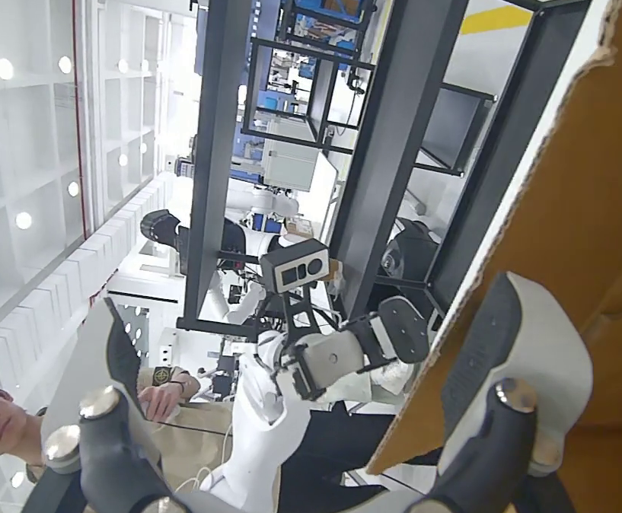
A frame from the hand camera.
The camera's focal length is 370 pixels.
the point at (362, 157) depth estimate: 903 millimetres
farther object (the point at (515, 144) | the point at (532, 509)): The point at (515, 144)
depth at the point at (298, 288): 385 millimetres
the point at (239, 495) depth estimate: 509 millimetres
